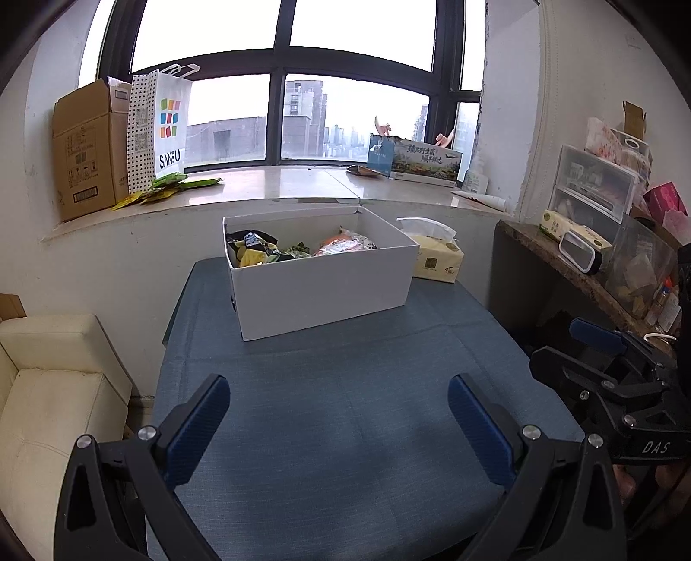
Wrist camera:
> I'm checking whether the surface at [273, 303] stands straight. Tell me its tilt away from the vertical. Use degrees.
1°
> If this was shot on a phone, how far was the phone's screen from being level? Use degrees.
58°
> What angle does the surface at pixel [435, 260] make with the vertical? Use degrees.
2°
